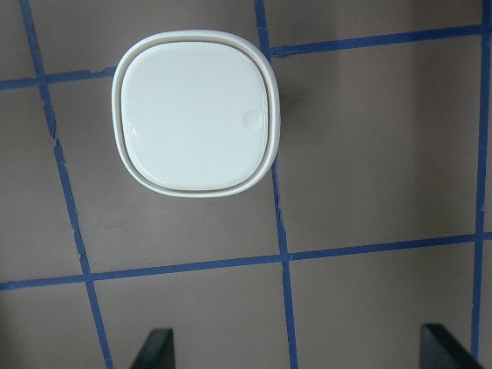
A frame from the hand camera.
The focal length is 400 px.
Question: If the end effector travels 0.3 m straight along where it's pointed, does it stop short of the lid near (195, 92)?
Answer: No

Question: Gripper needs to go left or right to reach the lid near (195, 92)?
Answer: Left

